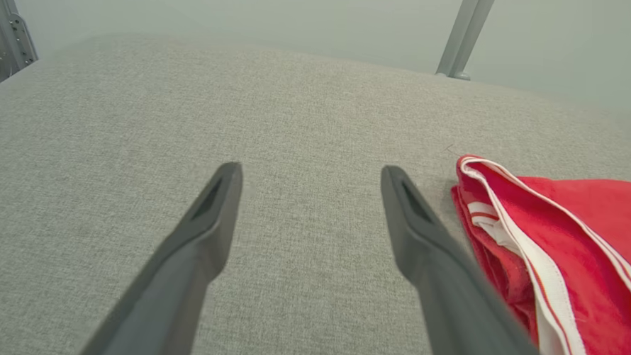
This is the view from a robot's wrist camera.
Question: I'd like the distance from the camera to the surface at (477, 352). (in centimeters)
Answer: 5.9

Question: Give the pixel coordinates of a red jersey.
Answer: (613, 233)

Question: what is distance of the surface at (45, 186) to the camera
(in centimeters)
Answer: 22.3

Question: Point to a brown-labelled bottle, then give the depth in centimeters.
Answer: Not in frame

